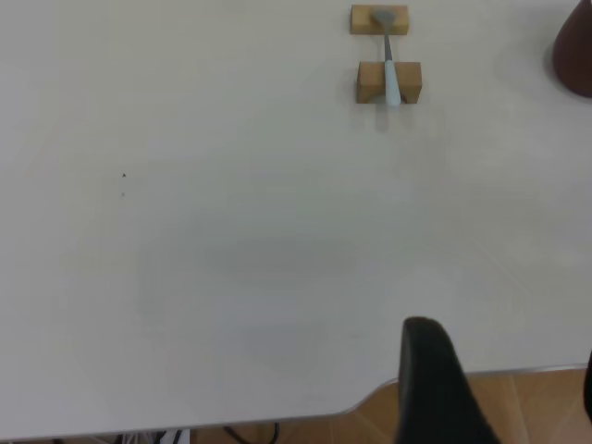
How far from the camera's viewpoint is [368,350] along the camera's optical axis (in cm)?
47.1

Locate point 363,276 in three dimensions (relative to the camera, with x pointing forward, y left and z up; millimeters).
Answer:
(499, -54, -42)

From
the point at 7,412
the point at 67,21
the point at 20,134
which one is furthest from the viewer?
the point at 67,21

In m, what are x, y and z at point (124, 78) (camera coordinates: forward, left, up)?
(0.594, 0.185, 0.157)

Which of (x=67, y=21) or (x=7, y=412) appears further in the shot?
(x=67, y=21)

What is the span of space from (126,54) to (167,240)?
0.749 ft

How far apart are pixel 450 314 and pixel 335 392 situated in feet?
0.390

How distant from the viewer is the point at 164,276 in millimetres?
498

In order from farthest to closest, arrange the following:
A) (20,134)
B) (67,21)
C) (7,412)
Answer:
(67,21) → (20,134) → (7,412)

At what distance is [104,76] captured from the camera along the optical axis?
595 millimetres

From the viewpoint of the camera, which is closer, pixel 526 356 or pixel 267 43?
pixel 526 356

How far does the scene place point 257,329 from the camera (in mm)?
478

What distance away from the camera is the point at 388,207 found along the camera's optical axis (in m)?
0.528

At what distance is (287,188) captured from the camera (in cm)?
53.7

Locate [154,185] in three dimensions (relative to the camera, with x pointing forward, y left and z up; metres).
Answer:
(0.538, 0.141, 0.041)

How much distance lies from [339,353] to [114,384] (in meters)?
0.183

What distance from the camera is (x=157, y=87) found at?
0.589 metres

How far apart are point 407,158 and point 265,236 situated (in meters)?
0.159

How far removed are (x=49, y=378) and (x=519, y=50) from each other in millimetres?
555

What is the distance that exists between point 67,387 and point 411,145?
37.4 centimetres

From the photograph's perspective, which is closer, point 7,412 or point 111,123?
point 7,412

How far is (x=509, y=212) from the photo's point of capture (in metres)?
0.526

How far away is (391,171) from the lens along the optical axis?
0.545 metres
